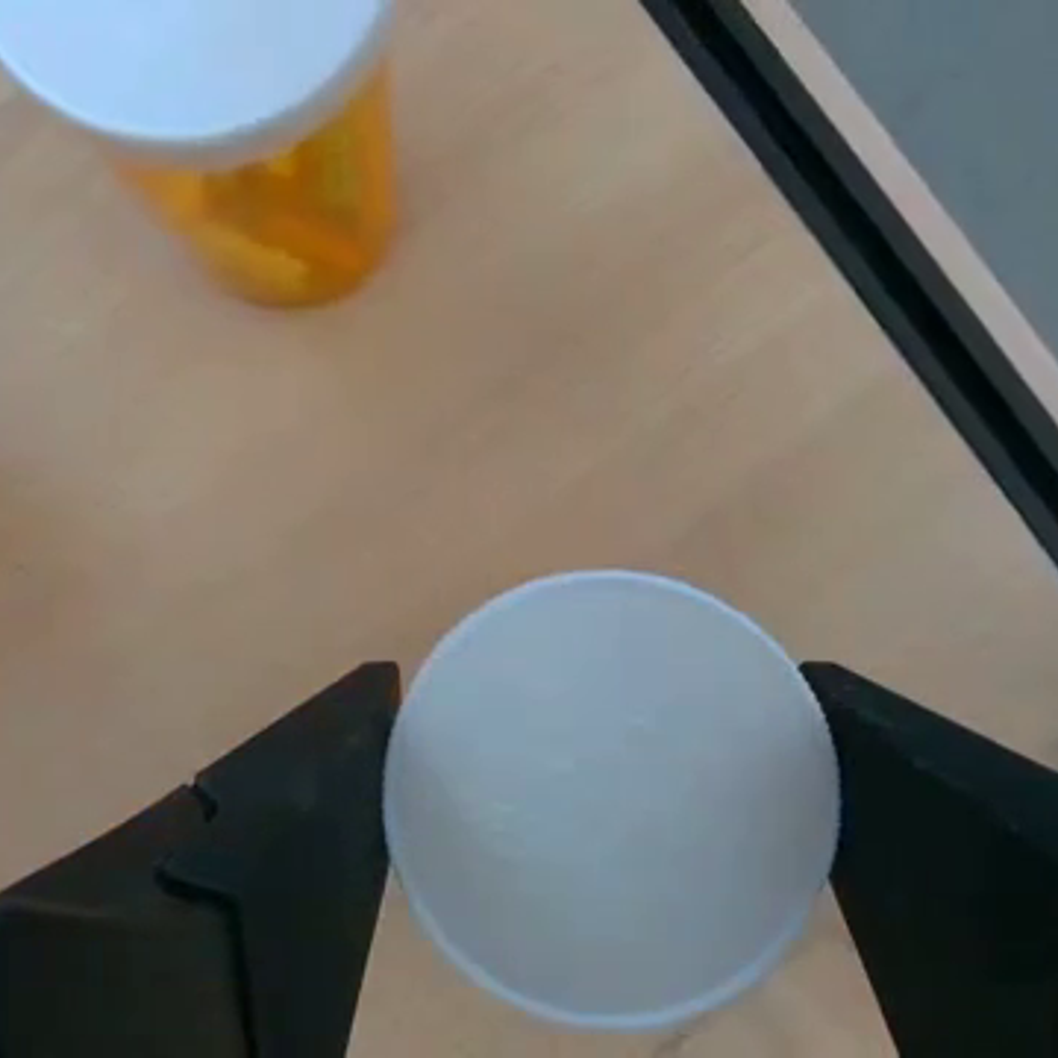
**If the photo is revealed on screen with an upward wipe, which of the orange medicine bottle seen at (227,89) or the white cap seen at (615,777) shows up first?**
The white cap

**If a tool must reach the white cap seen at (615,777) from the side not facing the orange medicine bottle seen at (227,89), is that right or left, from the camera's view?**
Right

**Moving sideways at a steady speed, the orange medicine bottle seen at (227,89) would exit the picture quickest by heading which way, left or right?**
Left

